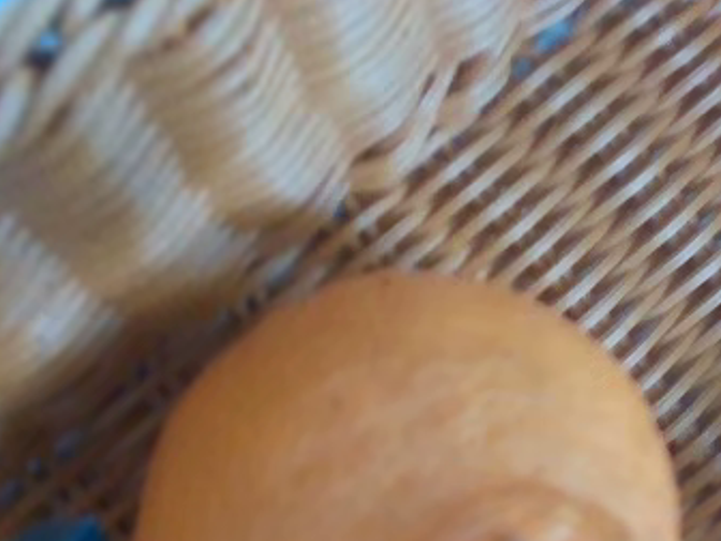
Depth of the basket at <413, 9> from the viewer?
19.6 centimetres
the surface at <627, 20> further than 40 centimetres from cam
Answer yes or no.
No
What is the range offset of the surface at <393, 82> behind the orange at <406, 527>?
4.7 centimetres
How far does the surface at <54, 366> lie from the point of view of this shot?
20.3 centimetres
Work out how far the surface at <265, 357> is from the camera's viewpoint.
18.6 centimetres
